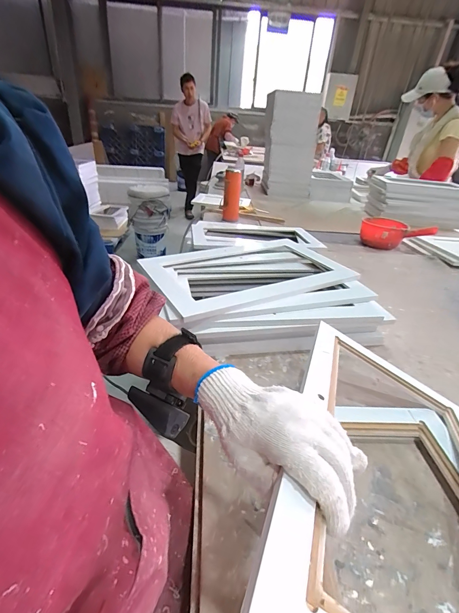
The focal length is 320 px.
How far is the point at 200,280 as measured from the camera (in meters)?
0.74

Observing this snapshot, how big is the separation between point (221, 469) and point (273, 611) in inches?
9.51

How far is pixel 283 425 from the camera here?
0.24 metres

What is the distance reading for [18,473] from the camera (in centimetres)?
13.5

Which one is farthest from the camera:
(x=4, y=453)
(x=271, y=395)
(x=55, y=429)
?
(x=271, y=395)

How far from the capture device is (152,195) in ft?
8.05

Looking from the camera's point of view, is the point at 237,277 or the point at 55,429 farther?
the point at 237,277

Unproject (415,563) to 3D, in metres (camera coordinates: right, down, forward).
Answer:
(0.189, 0.260, 0.322)

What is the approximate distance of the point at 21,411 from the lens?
0.14 m

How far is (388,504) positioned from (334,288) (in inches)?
15.80

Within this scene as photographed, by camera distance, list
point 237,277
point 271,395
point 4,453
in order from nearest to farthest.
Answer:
point 4,453 → point 271,395 → point 237,277

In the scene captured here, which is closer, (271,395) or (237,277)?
(271,395)

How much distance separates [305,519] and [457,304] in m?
0.84

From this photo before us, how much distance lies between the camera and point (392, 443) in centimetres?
44.1

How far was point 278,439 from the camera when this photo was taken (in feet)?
0.76

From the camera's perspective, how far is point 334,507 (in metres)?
0.21

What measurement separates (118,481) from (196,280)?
55.0 cm

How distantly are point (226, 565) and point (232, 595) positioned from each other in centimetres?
2.3

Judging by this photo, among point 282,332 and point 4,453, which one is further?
point 282,332

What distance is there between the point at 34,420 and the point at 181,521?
31.2 cm

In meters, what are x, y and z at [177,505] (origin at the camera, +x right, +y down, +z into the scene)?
(-0.063, 0.240, 0.383)

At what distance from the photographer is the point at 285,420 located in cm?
24.2

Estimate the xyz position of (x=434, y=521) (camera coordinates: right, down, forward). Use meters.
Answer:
(0.231, 0.242, 0.357)
